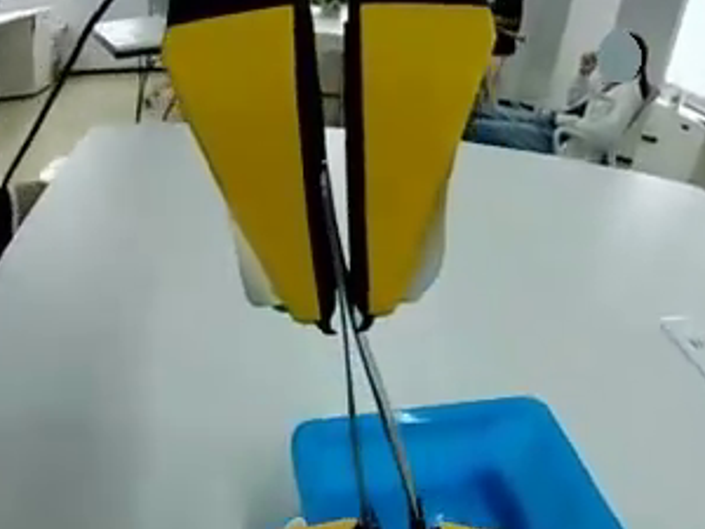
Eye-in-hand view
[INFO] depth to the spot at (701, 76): 3.8 m
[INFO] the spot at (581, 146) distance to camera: 1.9 m
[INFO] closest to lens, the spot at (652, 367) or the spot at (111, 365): the spot at (111, 365)
